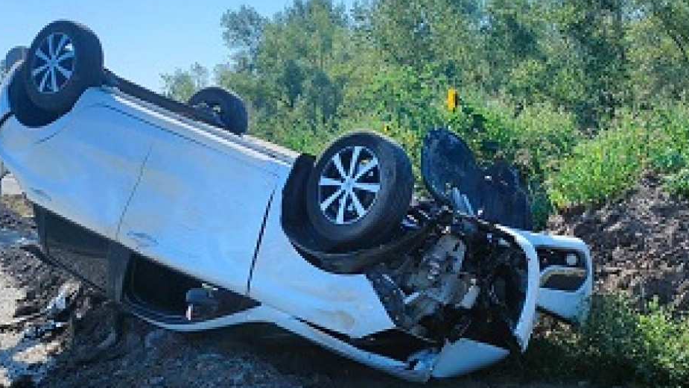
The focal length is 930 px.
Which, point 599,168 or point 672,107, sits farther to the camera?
point 672,107

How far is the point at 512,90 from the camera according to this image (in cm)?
2005

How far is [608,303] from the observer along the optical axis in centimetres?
647

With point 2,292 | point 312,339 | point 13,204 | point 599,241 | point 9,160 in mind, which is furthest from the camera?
point 13,204

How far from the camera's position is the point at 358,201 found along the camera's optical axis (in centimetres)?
547

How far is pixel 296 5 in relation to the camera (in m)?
60.5

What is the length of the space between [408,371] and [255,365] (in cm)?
93

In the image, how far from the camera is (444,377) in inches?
235

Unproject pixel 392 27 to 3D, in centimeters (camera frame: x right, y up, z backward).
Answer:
(129, 451, -2535)

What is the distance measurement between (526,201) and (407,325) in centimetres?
190

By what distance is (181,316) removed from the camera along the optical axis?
245 inches

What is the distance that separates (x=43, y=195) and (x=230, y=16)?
56.0 m

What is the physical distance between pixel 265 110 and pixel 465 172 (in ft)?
98.3

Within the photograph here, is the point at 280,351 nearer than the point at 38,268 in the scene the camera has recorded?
Yes

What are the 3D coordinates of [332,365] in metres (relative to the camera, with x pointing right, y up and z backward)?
(-0.08, -1.15, -6.19)

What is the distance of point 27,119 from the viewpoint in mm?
7063

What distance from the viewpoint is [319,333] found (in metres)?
5.57

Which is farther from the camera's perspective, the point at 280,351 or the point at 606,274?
the point at 606,274

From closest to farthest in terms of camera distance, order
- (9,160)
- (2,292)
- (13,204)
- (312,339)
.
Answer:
(312,339), (9,160), (2,292), (13,204)

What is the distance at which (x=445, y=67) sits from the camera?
2131 cm

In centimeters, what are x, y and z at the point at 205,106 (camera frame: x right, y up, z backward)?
(-125, 78, -835)

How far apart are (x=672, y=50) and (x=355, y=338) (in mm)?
17333

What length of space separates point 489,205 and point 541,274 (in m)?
0.84
